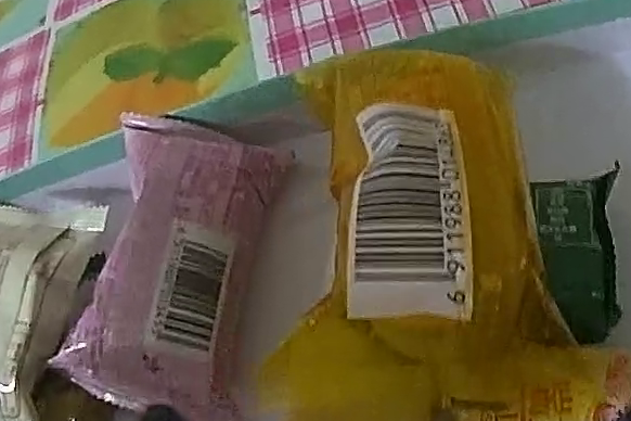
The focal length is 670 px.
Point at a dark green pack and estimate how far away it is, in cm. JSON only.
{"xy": [572, 250], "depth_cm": 17.9}
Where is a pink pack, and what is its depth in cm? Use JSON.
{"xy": [188, 271], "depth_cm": 19.1}
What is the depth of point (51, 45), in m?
0.316
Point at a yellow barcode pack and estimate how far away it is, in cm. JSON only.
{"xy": [426, 206], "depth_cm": 13.6}
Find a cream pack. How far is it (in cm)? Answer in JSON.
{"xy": [3, 326], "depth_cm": 18.7}
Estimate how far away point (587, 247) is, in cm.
17.8
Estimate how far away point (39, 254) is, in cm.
19.9
